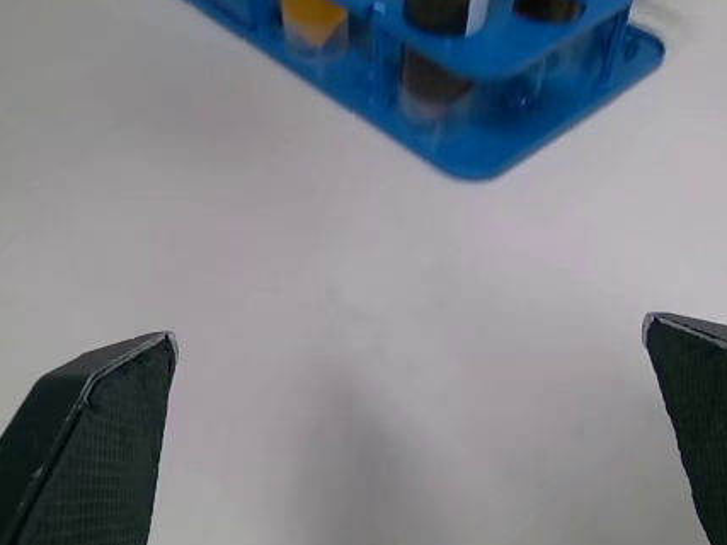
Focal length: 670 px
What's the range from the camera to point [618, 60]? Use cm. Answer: 28.8cm
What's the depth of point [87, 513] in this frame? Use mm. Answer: 66mm
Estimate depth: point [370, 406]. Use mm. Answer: 176mm
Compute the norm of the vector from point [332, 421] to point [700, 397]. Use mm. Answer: 102mm
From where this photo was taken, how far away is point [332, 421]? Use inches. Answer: 6.8in
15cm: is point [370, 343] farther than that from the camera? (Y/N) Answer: Y
